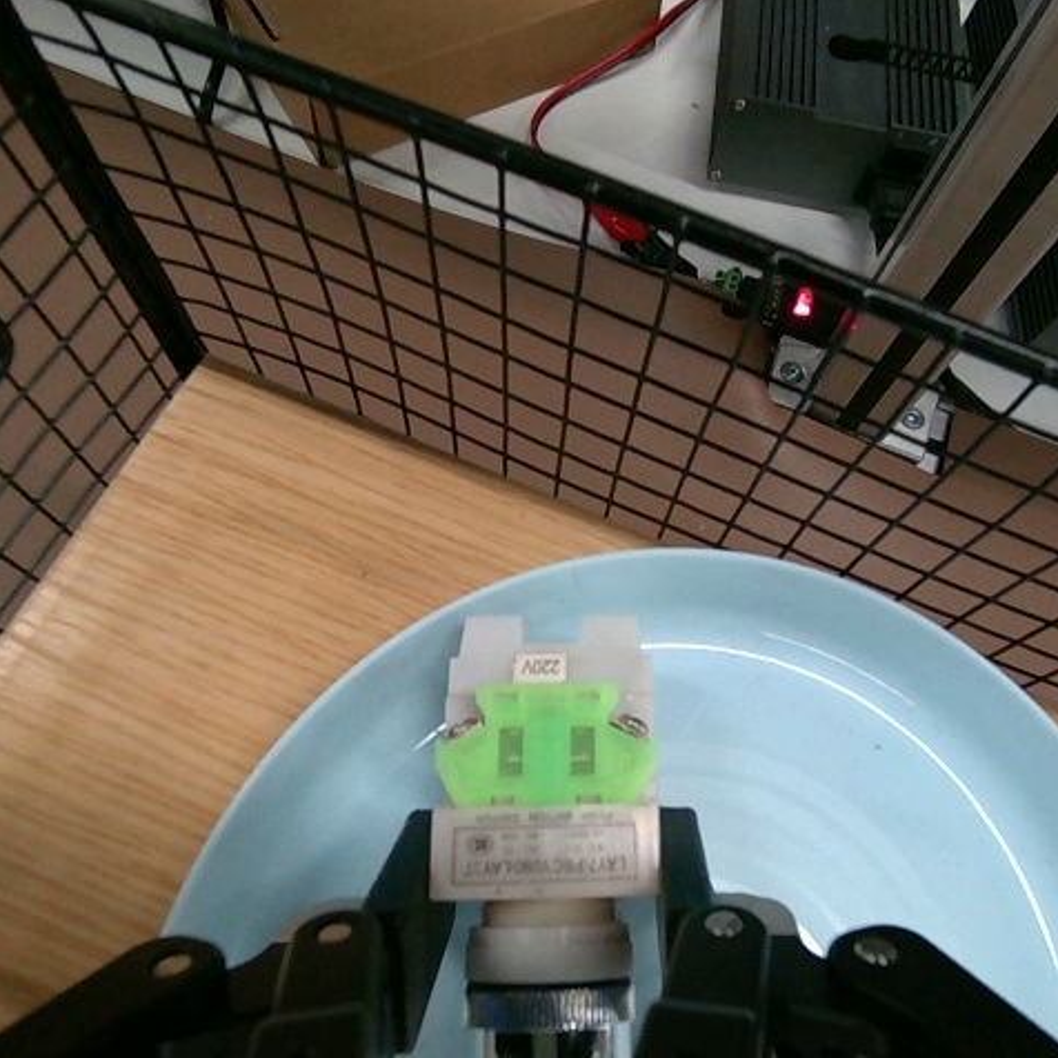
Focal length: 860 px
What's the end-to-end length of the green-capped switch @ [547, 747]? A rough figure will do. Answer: 3cm.
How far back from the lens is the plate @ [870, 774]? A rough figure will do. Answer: 18cm.
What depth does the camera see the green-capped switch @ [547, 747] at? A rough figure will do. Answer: 14cm.
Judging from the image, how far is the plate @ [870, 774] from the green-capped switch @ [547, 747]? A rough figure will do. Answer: 7cm.
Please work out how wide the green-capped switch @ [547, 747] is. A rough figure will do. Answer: 2cm.
